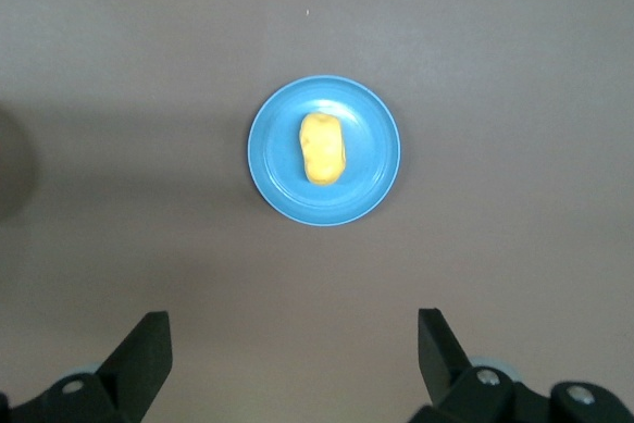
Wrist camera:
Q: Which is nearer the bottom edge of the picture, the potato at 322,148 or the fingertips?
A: the fingertips
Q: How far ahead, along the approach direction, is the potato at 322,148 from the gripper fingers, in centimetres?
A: 35.9 centimetres
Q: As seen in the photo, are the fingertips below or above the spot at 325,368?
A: above
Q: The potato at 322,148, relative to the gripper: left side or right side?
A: right
